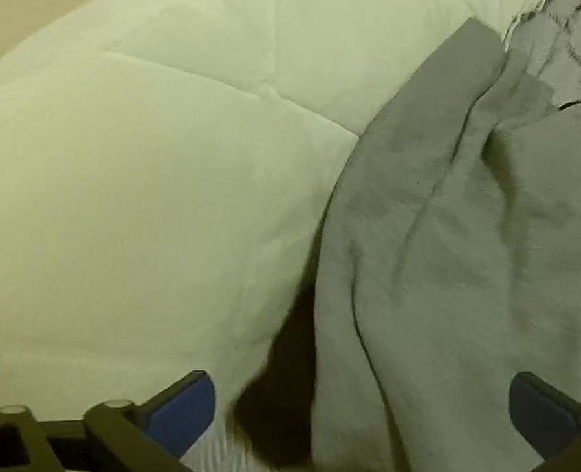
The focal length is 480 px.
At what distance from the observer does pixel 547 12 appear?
60.8 centimetres

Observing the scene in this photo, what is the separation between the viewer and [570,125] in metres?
0.440

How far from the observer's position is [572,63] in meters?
0.533

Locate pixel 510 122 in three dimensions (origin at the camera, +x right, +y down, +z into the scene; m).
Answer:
(0.217, -0.120, 0.445)

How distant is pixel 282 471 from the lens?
0.965ft

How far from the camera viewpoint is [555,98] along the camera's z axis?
479 millimetres

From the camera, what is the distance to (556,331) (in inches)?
12.85

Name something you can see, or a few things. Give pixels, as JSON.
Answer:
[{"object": "pale quilt", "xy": [117, 142]}, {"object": "grey garment", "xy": [537, 239]}]

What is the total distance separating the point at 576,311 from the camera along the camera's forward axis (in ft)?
1.090

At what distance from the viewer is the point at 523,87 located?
47.0 centimetres
